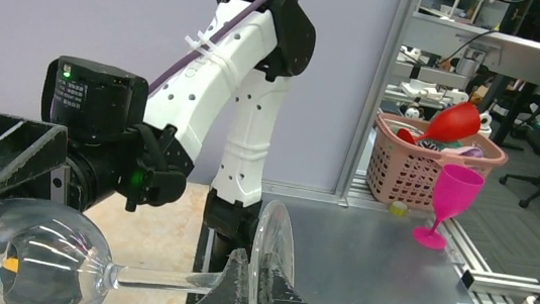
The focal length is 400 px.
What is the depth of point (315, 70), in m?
0.81
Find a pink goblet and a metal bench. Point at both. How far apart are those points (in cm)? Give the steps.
Pink goblet: at (452, 204), depth ≈ 79.8 cm
Metal bench: at (371, 260), depth ≈ 78.0 cm
Gap across the image ≈ 20.3 cm
Depth gap = 79.8 - 78.0 = 1.8 cm
Straight-line distance = √(gap across the image² + depth gap²) = √(20.3² + 1.8²) = 20.4 cm
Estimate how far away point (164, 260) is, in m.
0.68
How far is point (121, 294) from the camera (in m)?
0.60
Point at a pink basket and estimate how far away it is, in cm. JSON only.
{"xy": [437, 164], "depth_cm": 86.8}
